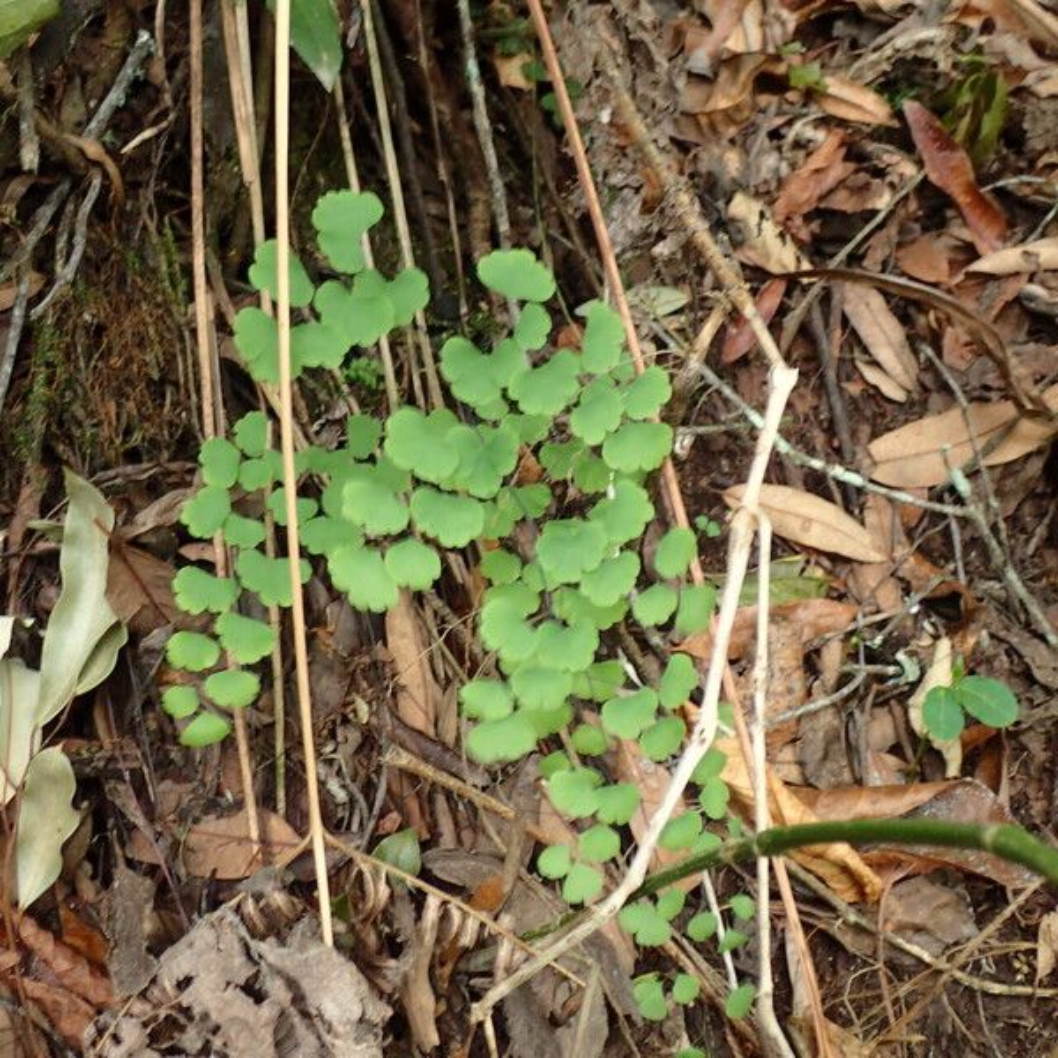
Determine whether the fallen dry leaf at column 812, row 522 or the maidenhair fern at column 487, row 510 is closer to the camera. The maidenhair fern.
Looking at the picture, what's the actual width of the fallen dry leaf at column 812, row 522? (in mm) 15 mm.
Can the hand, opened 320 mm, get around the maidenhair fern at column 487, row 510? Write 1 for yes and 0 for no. 1
